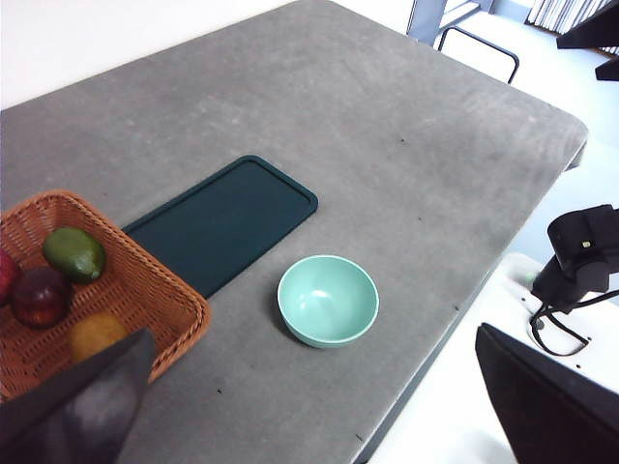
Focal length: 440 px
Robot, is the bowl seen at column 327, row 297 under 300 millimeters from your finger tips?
nope
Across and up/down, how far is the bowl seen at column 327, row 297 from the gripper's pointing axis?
right by 13 millimeters; down by 206 millimeters
